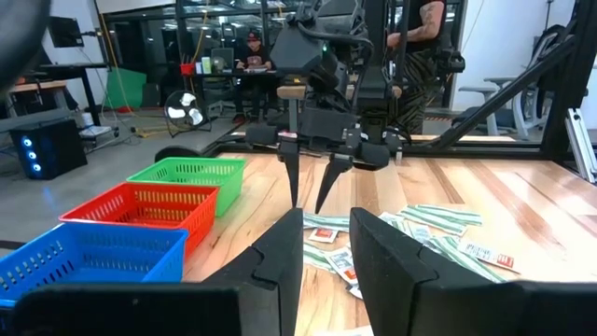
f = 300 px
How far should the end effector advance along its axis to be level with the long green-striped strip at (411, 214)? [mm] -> 295 millimeters
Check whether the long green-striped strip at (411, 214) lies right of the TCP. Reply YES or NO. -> YES
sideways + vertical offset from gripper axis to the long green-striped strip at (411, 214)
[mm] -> right: 151 millimeters, then down: 153 millimeters
